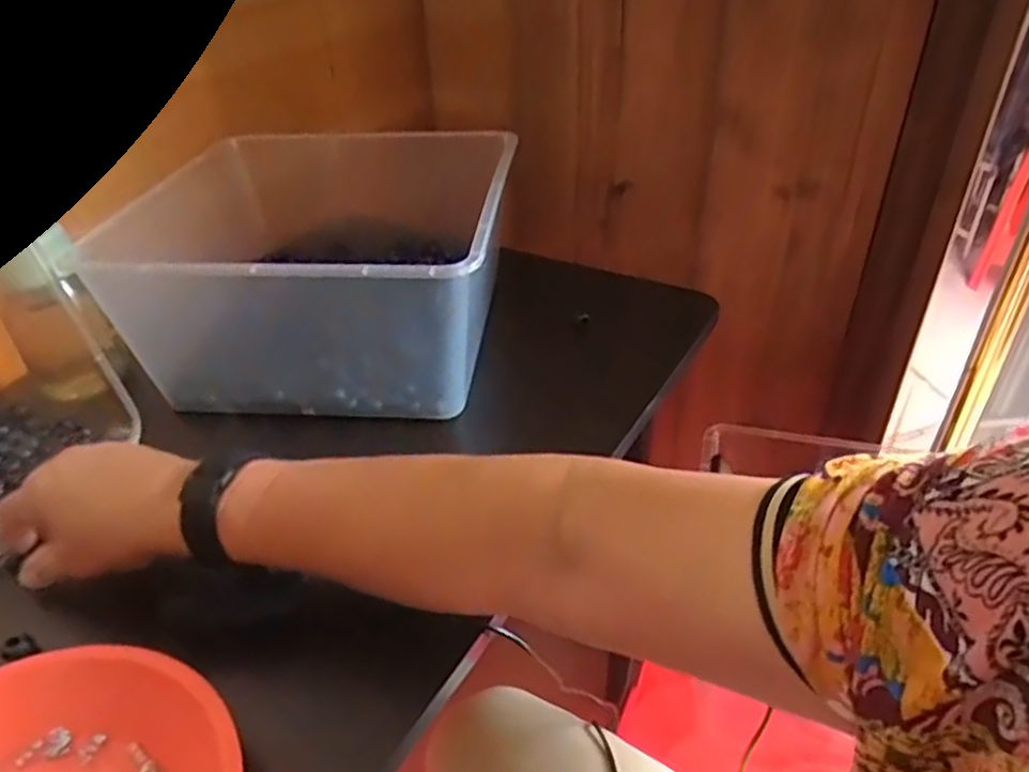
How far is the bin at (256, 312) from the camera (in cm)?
62.2
